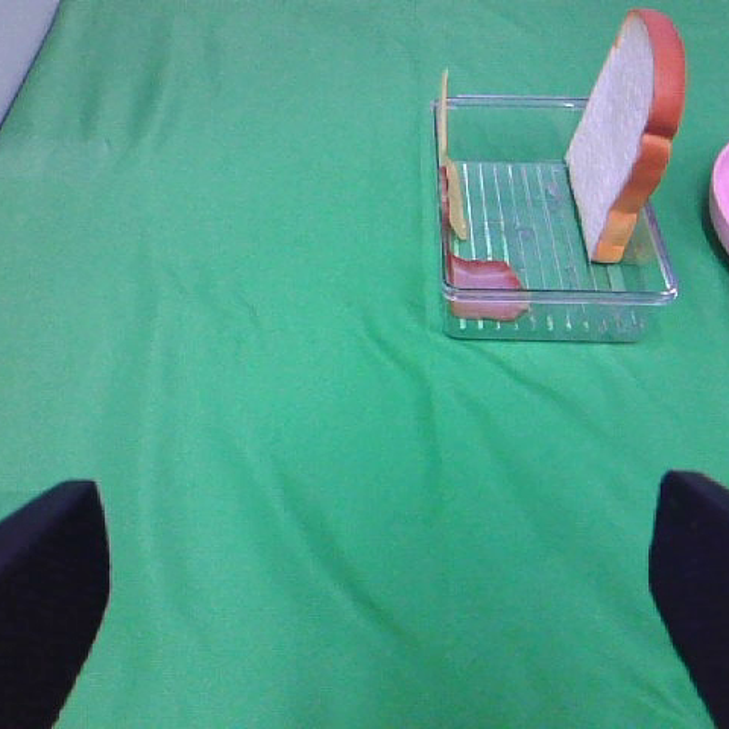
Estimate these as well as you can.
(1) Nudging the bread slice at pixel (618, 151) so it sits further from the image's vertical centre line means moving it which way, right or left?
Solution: Right.
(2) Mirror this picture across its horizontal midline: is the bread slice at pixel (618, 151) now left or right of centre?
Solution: Right.
